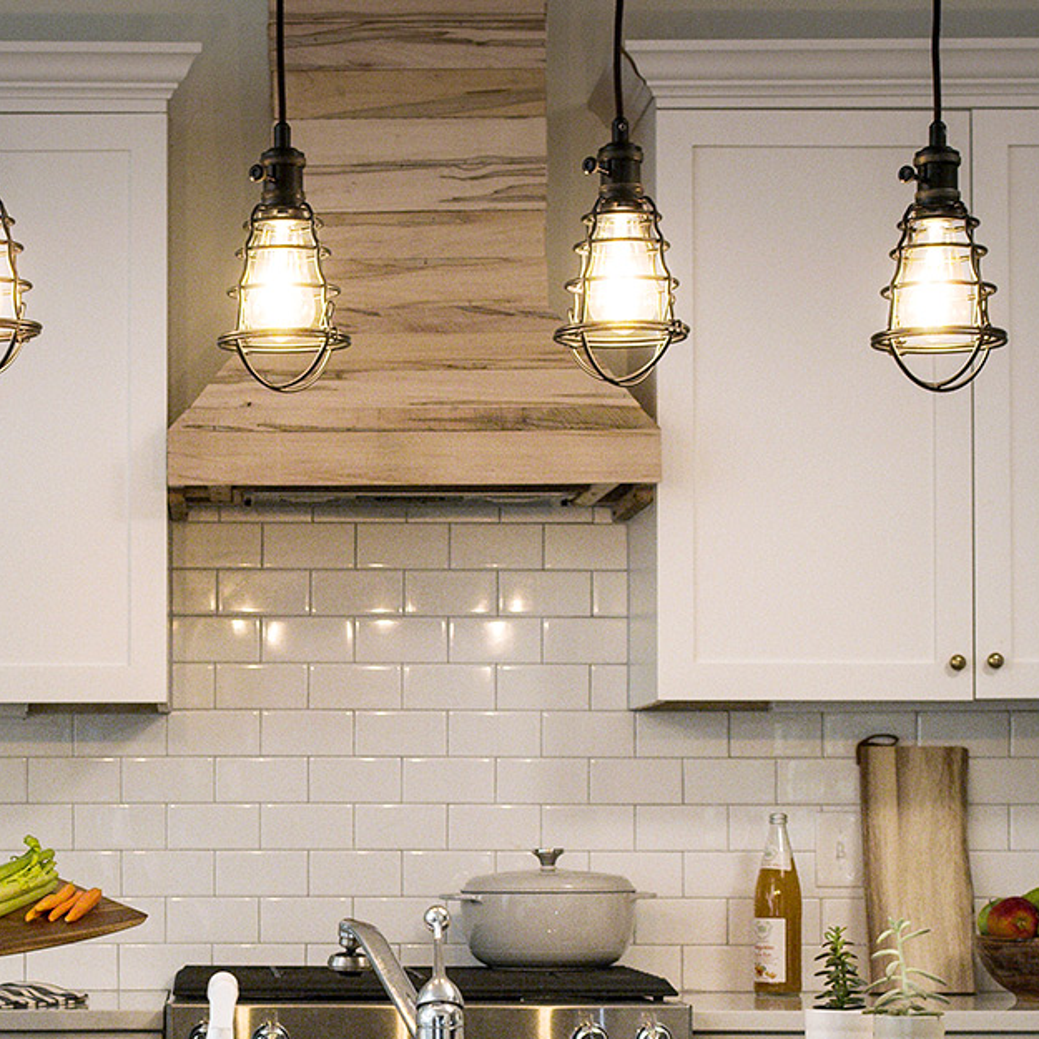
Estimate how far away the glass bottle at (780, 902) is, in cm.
378.9
